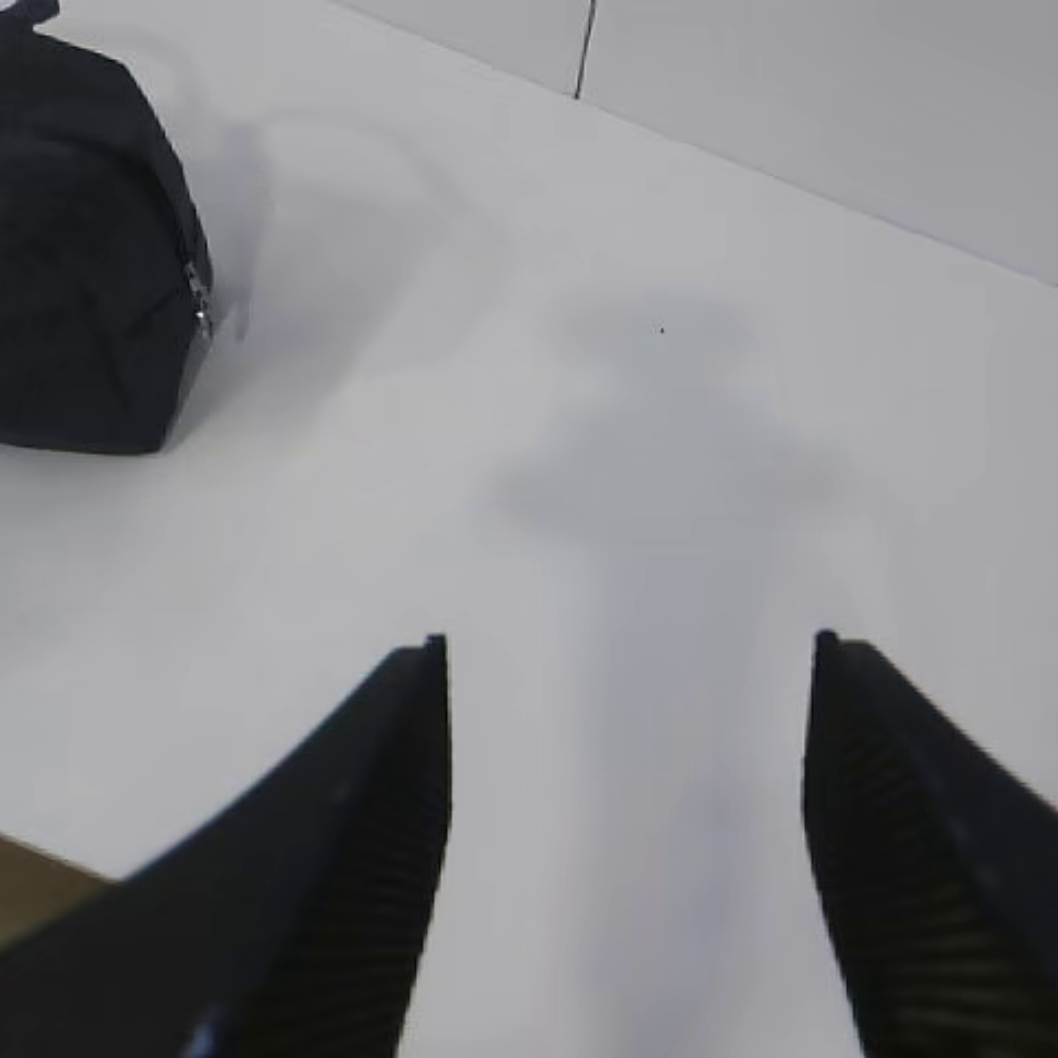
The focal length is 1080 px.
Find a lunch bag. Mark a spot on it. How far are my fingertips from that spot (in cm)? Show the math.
Where the fingertips would meet: pixel (627, 715), depth ≈ 12.1 cm
Lunch bag: pixel (49, 245), depth ≈ 47.0 cm
Ahead = object depth - fingertip depth = 47.0 - 12.1 = 34.9 cm
Right of the fingertips ≈ -25.2 cm
Down from the fingertips ≈ -13.0 cm
Total distance = √(ahead² + right² + down²) = √(34.9² + (-25.2)² + (-13.0)²) = 45.0 cm
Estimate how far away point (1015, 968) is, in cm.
6.5
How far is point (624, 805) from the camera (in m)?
0.53
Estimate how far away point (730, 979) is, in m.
0.49
